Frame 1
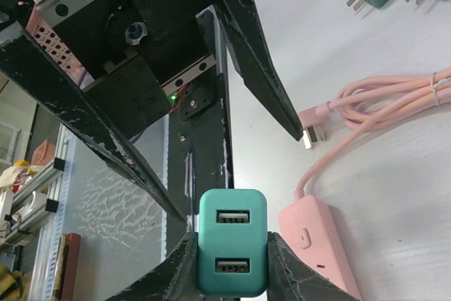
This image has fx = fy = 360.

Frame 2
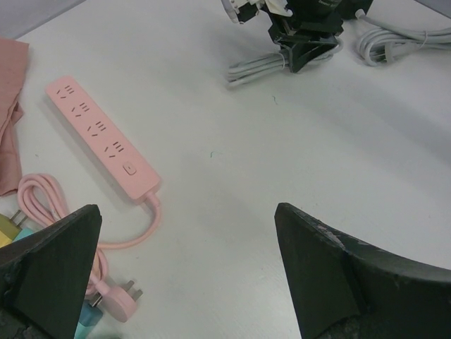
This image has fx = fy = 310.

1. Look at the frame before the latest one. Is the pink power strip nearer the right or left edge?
right
